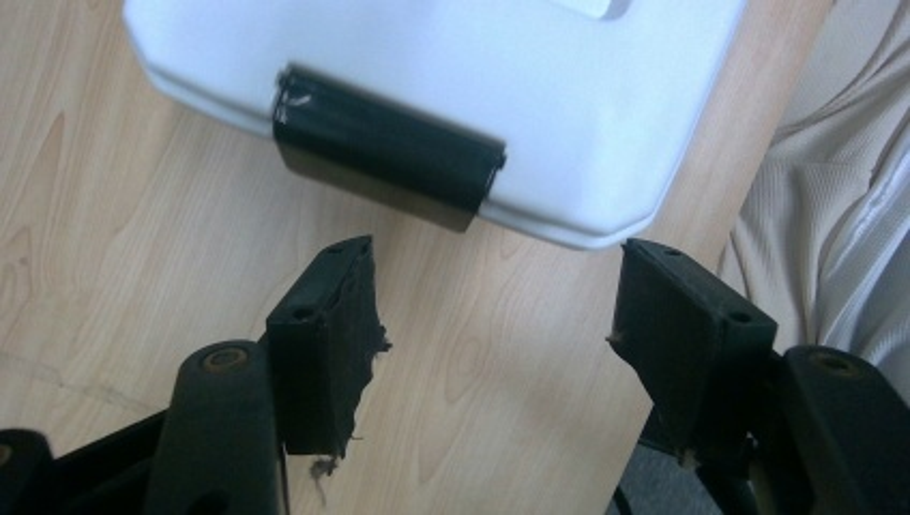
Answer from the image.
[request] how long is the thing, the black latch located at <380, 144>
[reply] 0.067 m
